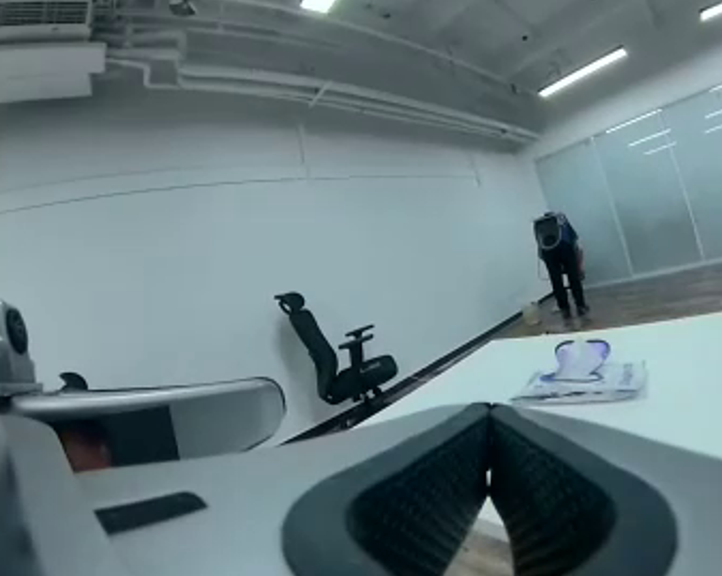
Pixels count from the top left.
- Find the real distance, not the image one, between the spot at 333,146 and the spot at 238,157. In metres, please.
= 0.90
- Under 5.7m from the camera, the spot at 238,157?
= yes
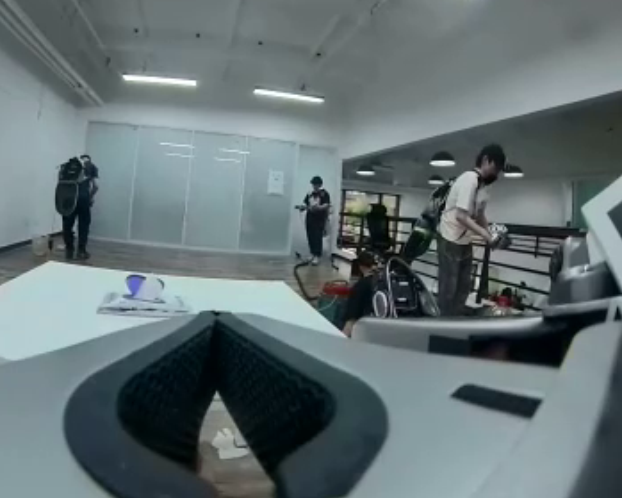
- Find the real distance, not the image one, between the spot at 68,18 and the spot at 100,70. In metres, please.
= 1.59
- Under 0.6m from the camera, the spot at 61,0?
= no
